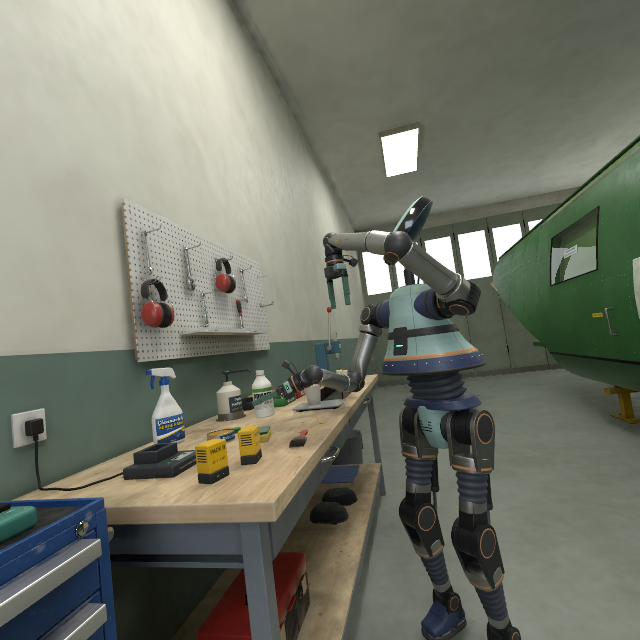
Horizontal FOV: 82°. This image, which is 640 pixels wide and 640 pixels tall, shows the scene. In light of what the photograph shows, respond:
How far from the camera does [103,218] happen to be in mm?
1311

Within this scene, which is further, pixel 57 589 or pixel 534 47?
pixel 534 47

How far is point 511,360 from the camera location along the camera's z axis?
27.648 feet

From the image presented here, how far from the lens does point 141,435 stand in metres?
1.335

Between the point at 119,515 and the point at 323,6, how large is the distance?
12.672ft

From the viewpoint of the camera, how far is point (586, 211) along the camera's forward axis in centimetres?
316.9

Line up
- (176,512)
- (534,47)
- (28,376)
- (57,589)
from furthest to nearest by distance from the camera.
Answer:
(534,47), (28,376), (176,512), (57,589)

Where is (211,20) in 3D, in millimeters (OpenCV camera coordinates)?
(-734, -2026, 2493)

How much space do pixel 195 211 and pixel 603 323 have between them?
3.110 m

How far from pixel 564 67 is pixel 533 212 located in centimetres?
469.9

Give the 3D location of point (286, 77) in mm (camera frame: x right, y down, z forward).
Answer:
(-350, -2533, 3849)

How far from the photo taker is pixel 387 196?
7.434 m

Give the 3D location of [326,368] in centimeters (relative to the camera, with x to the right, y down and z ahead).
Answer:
(4.8, 36.1, 274.2)

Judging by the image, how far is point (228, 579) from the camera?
1561mm

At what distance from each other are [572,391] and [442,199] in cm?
455.9

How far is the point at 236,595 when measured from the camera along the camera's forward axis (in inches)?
45.98

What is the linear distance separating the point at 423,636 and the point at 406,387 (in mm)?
7185

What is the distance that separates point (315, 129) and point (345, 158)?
970mm

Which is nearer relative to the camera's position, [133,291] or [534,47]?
[133,291]

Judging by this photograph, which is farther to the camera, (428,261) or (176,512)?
(428,261)

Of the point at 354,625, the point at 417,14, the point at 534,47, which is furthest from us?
the point at 534,47

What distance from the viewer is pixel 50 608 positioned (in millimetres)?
502

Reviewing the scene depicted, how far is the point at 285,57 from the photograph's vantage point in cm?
358.6
